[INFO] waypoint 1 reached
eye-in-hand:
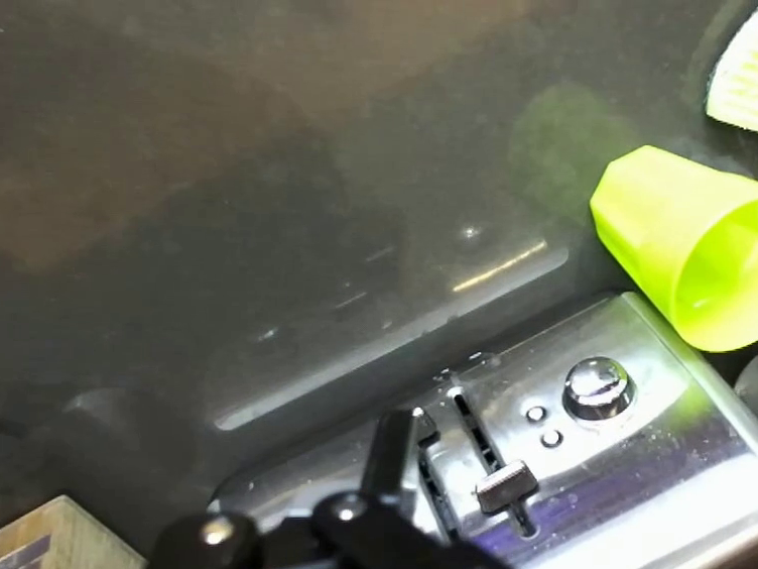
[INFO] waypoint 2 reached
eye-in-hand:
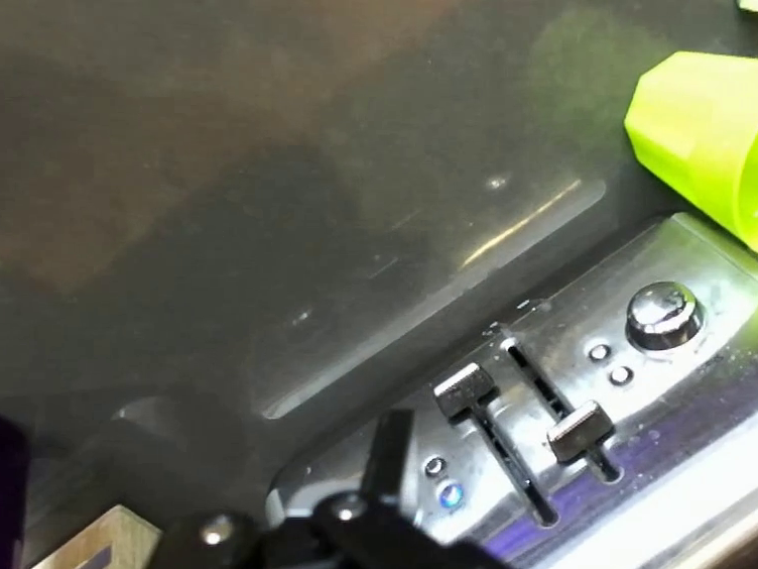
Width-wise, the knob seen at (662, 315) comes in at 3 cm.
